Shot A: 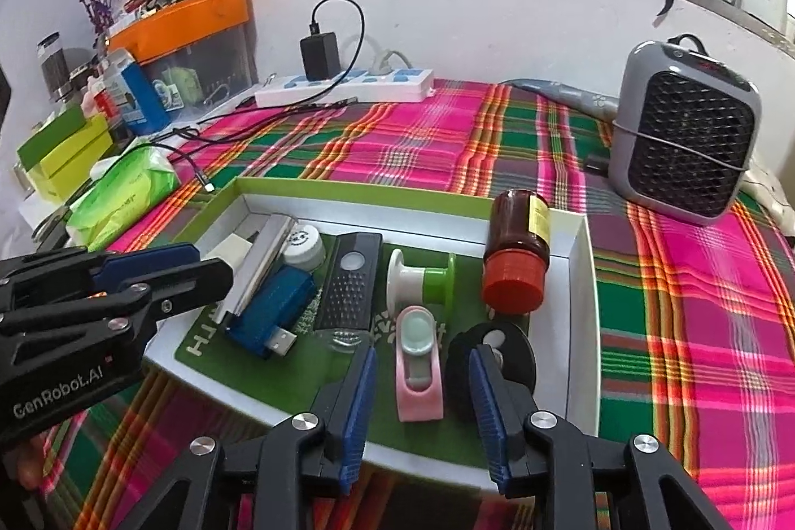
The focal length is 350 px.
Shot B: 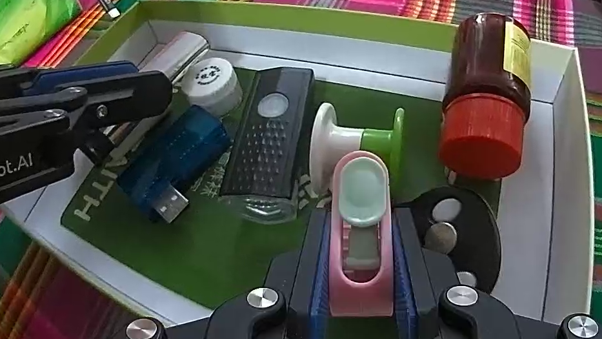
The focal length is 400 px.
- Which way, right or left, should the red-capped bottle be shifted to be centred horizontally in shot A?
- left
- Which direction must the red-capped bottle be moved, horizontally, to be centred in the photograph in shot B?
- left
